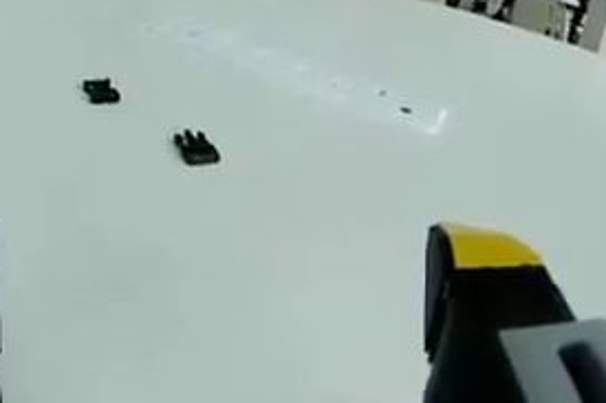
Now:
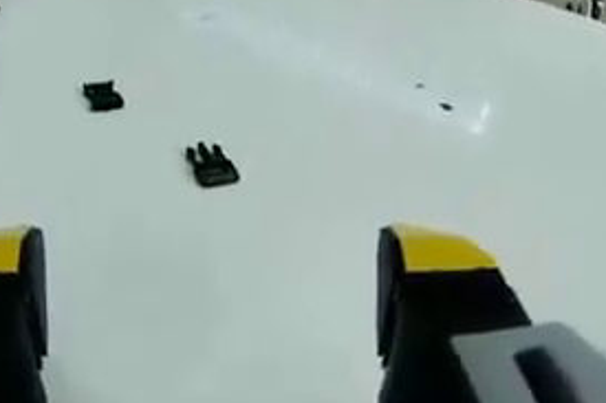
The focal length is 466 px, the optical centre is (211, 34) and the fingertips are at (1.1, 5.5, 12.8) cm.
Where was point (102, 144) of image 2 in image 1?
[97, 135]
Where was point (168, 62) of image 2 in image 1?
[158, 69]
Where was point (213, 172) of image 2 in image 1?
[198, 154]
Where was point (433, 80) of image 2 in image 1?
[406, 93]
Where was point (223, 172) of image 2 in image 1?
[207, 155]
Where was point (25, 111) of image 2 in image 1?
[22, 105]
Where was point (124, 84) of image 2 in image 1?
[119, 82]
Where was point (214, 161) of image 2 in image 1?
[200, 146]
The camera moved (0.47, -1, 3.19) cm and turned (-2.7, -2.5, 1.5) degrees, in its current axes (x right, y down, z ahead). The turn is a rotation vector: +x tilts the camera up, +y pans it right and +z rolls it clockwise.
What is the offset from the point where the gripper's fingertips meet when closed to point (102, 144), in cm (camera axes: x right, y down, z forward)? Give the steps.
Same point in image 1: (97, 135)
Lens distortion: small
Without the rotation = (97, 135) rotated by (2.7, 2.5, -1.5) degrees = (122, 114)
Shift in y = 114 − 144 = -30 px
Pixels from centre = 114 − 34 = 80 px
Depth = (focal length × move down − pixels from centre × move ahead) ÷ shift = (466 × (-1) − 80 × 3.19) ÷ (-30) = (-466 − 255.2) ÷ (-30) = -721.2 ÷ (-30) = 24.0 cm
Right of the camera ≈ -5.9 cm
Down from the camera ≈ 5.9 cm
From the fingertips = (right, down, depth) − fingertips = (-5.9, 5.9, 24.0) − (1.1, 5.5, 12.8) = (-7.0, 0.4, 11.2) cm
Would closing now pinch that exact spot? no
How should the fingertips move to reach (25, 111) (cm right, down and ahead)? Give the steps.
Same point in image 1: (22, 105)
Lens distortion: significant, but it mostly cancels in the depth
Without the rotation = (22, 105) rotated by (2.7, 2.5, -1.5) degrees = (48, 86)
Shift in y = 86 − 111 = -25 px
Pixels from centre = 86 − 34 = 52 px
Depth = (focal length × move down − pixels from centre × move ahead) ÷ shift = (466 × (-1) − 52 × 3.19) ÷ (-25) = (-466 − 165.88) ÷ (-25) = -631.88 ÷ (-25) = 25.3 cm
Right of the camera ≈ -10.8 cm
Down from the camera ≈ 4.5 cm
From the fingertips = (right, down, depth) − fingertips = (-10.8, 4.5, 25.3) − (1.1, 5.5, 12.8) = (-11.9, -1.0, 12.5) cm
Would closing now pinch that exact spot? no
